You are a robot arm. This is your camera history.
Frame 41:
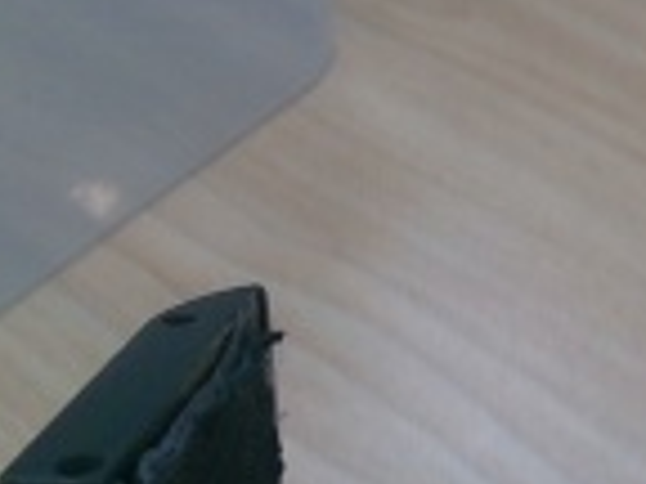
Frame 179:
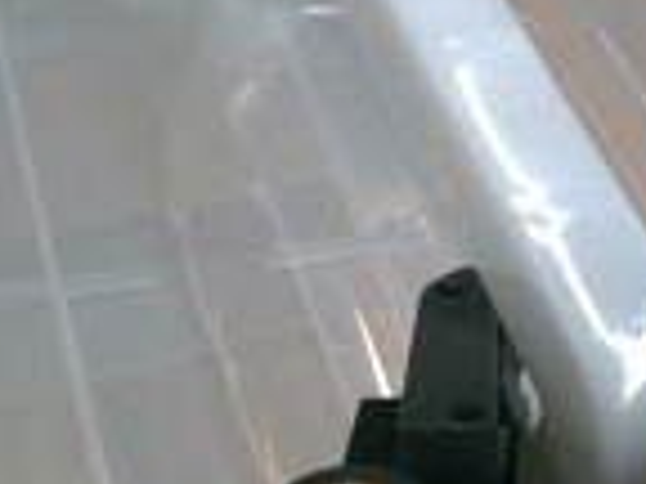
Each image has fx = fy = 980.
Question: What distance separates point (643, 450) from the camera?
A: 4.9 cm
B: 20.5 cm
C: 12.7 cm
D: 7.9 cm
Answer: D: 7.9 cm

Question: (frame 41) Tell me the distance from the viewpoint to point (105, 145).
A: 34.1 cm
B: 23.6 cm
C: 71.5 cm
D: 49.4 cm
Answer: B: 23.6 cm

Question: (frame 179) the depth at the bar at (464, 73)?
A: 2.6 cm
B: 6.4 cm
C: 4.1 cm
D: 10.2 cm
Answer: D: 10.2 cm

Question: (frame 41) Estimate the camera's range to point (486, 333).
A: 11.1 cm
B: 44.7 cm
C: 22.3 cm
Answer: C: 22.3 cm

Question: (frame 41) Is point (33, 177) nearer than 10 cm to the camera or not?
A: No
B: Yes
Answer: A: No

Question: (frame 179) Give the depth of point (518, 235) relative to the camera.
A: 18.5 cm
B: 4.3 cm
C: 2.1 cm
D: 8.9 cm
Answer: D: 8.9 cm

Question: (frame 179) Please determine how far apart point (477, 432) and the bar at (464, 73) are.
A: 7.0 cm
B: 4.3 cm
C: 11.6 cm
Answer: B: 4.3 cm

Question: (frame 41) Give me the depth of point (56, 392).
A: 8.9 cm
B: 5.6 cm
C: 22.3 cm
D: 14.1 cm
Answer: C: 22.3 cm

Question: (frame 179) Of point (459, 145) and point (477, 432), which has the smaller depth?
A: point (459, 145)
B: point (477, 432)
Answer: B: point (477, 432)

